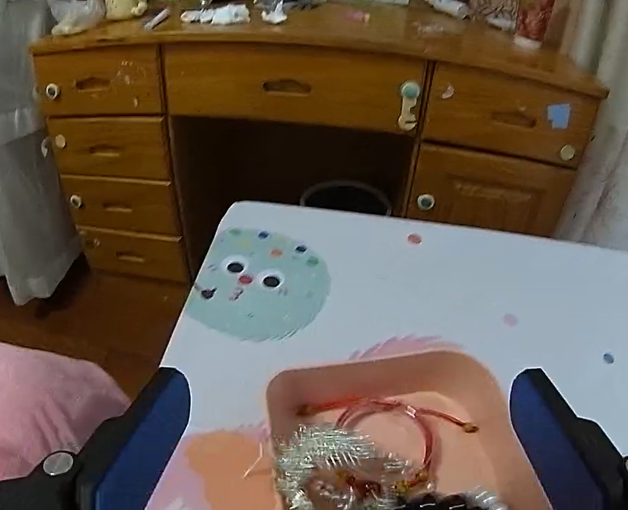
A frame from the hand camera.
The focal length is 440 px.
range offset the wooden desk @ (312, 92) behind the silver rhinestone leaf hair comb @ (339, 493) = 0.548 meters
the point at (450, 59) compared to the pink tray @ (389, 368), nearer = The pink tray @ (389, 368)
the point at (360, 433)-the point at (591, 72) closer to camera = The point at (360, 433)
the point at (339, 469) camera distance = 0.210 meters
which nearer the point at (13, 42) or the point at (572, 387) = The point at (572, 387)
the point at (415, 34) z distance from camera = 0.751 meters
